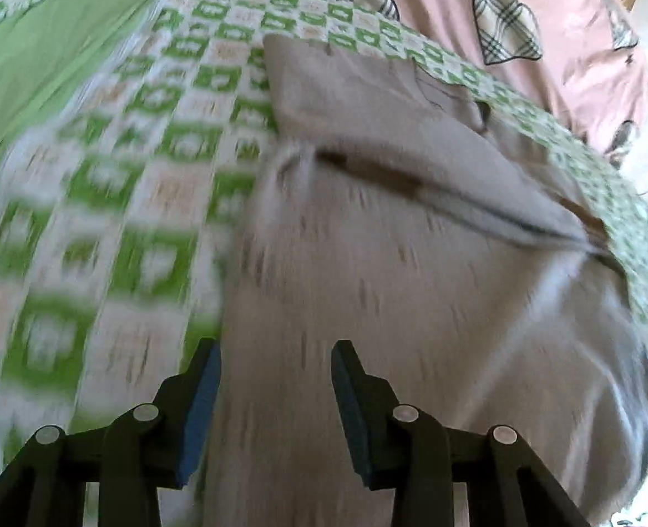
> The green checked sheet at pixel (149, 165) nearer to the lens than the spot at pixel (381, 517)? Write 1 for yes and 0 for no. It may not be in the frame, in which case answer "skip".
0
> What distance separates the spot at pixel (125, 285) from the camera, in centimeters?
14 centimeters
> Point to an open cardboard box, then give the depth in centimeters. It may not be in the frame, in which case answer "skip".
skip
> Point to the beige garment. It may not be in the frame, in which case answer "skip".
(393, 198)
